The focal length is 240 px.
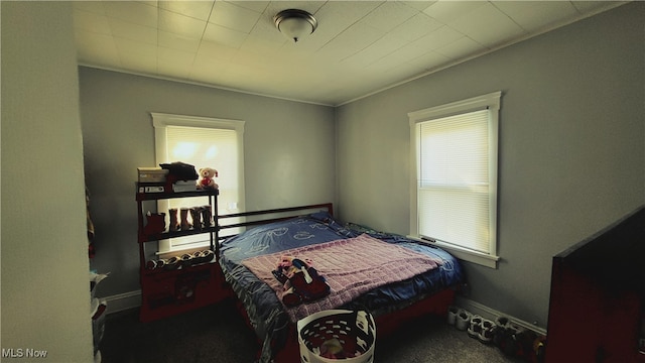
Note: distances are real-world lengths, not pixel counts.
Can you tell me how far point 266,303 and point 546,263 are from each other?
2.16 m

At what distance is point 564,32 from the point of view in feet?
5.86

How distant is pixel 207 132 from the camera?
117 inches

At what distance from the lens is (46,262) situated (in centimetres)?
55

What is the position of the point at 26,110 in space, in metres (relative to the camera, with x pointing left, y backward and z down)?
(0.64, -0.53, -0.15)

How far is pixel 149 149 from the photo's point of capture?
268 centimetres

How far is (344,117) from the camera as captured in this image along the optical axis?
3.88m

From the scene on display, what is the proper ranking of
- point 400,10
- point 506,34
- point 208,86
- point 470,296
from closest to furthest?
point 400,10, point 506,34, point 470,296, point 208,86

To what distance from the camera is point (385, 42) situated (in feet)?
6.64

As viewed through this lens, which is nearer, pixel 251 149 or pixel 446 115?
pixel 446 115

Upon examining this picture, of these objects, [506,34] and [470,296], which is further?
[470,296]

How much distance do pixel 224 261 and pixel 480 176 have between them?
2619mm

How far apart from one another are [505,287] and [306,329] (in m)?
1.85

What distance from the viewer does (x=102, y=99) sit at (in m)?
2.45

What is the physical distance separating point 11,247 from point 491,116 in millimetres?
2824

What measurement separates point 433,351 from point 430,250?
2.93 ft

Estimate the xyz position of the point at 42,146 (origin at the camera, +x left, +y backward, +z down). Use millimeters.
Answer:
(625, -546, -78)

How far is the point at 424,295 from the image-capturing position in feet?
6.80

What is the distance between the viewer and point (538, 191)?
195 centimetres

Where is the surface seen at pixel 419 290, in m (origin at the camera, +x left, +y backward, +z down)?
(-0.81, -2.03, 0.91)

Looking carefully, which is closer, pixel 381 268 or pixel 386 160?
pixel 381 268

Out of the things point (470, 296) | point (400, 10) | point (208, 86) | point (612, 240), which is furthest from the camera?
point (208, 86)

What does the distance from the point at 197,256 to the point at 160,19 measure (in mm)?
2119
